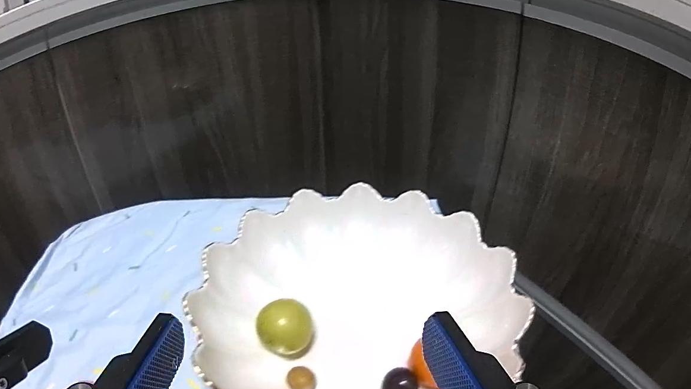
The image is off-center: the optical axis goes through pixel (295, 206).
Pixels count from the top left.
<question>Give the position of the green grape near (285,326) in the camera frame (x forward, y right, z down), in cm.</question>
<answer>(28.2, -1.3, 8.8)</answer>
